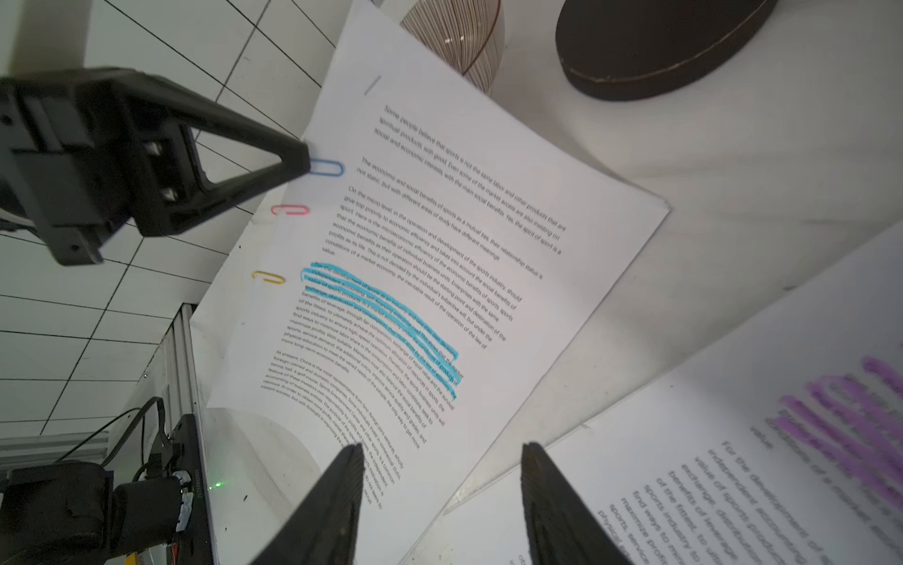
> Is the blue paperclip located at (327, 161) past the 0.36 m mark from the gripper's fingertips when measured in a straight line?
No.
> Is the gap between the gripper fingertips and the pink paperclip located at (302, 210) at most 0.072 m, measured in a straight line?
No.
